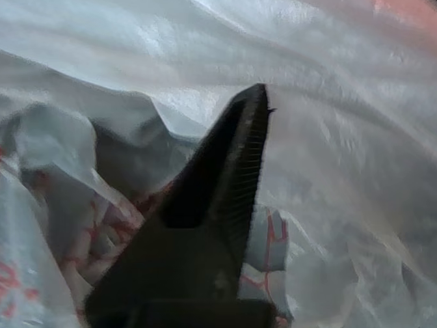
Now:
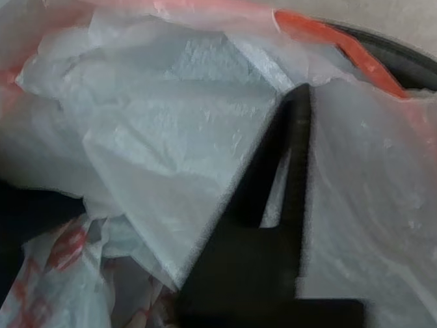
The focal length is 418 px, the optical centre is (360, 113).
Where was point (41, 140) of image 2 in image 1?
out of view
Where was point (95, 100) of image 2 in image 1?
out of view
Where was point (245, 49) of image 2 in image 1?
out of view
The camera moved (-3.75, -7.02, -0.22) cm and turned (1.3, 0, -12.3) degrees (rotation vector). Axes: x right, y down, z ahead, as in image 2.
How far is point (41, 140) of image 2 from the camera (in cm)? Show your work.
Match in image 1: out of view, so can't triangulate
Depth by eye ≈ 12.7 cm
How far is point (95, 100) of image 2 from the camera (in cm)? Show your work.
Match in image 1: out of view, so can't triangulate
Depth by eye ≈ 11.9 cm
